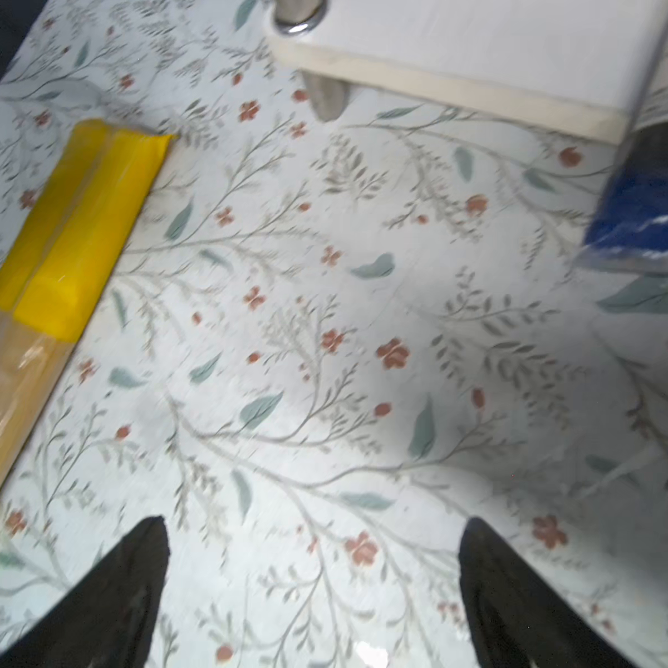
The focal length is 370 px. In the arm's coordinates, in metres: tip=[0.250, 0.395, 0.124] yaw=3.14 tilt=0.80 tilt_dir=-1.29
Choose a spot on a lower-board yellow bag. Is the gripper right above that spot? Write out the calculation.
Lower-board yellow bag: at (33, 316)
Going straight down, the gripper lands at: (369, 489)
Offset right in the picture ≈ -0.214 m
Offset up in the picture ≈ 0.101 m
Picture right, in the arm's axes = (cos(yaw), sin(yaw)) = (cos(3.14), sin(3.14)) = (-1.000, 0.002)
Picture up, in the arm's axes = (-sin(yaw), cos(yaw)) = (-0.002, -1.000)
Move = offset right * picture right + offset up * picture up = -0.214 * (-1.000, 0.002) + 0.101 * (-0.002, -1.000) = (0.214, -0.101) m
Goal = tip + move = (0.250, 0.395) + (0.214, -0.101) = (0.464, 0.294) m
Distance to move = sqrt(0.214^2 + (-0.101)^2) = 0.237 m
Lined up (within 0.02 m)? 0.237 >= 0.02, so no
